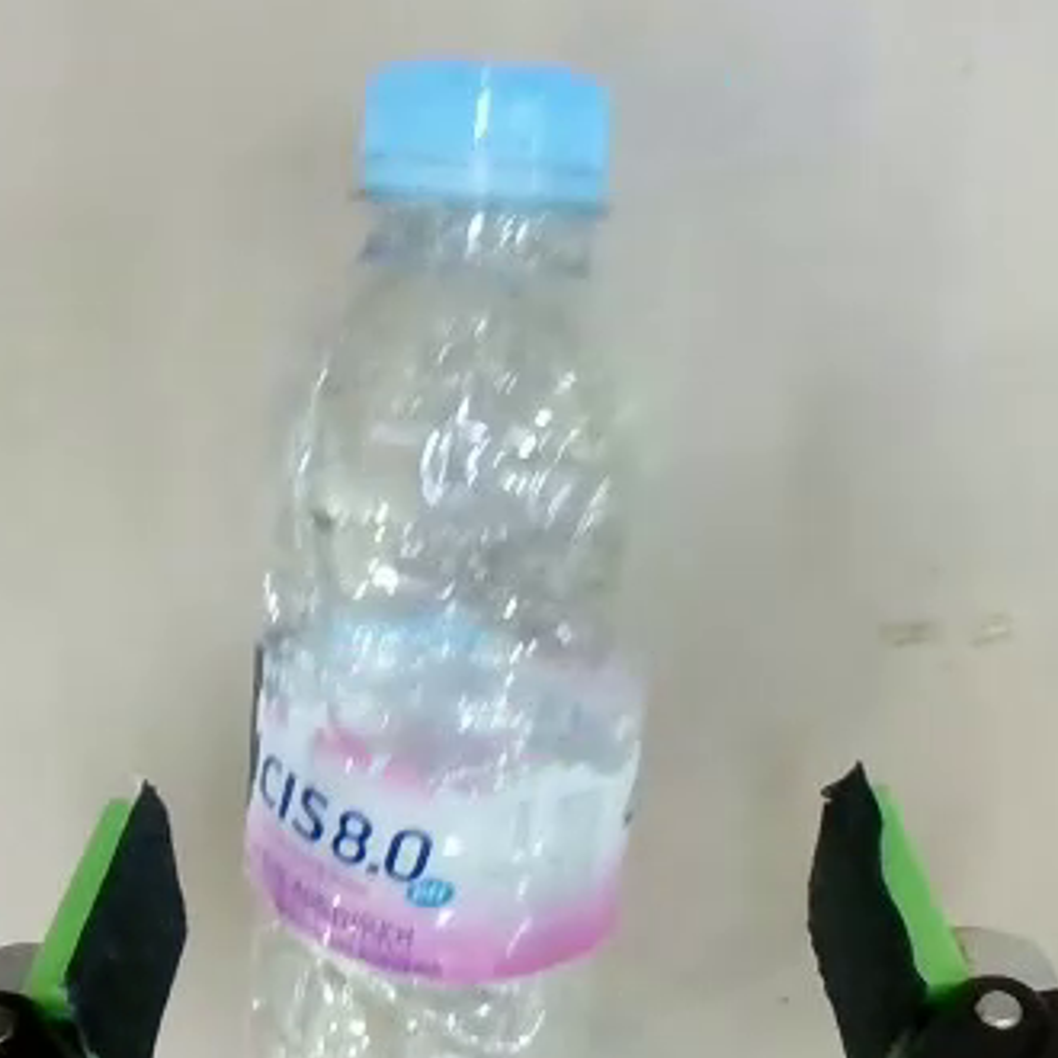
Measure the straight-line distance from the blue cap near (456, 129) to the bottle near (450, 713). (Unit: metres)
0.068 metres.
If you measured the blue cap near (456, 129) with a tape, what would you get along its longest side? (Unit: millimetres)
30 millimetres.
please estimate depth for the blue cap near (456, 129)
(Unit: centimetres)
12.9 centimetres.
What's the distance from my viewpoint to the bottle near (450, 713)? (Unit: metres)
0.136 metres.
